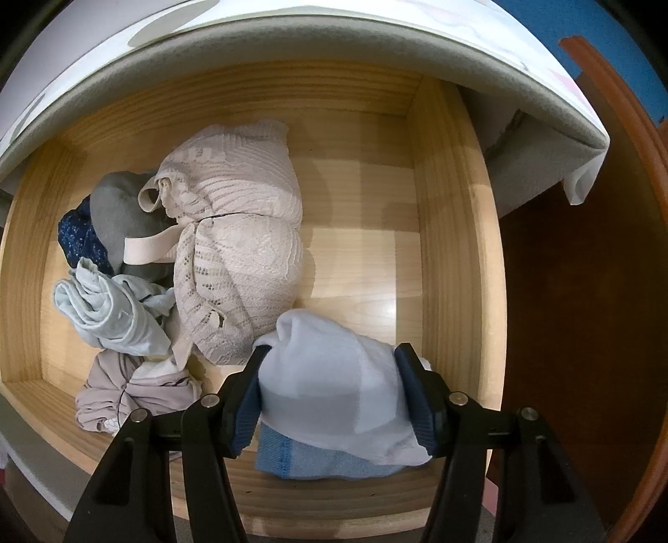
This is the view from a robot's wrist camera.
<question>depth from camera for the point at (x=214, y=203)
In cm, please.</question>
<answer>I'd say 11 centimeters.</answer>
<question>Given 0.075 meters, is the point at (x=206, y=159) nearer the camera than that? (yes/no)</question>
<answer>No.</answer>
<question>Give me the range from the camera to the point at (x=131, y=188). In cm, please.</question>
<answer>It's about 11 centimeters away.</answer>
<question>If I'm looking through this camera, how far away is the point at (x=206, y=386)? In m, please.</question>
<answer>0.15 meters from the camera.</answer>
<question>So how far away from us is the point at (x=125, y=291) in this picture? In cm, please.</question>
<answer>10 centimeters.</answer>
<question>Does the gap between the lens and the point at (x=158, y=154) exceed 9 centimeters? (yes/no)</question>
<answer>Yes.</answer>
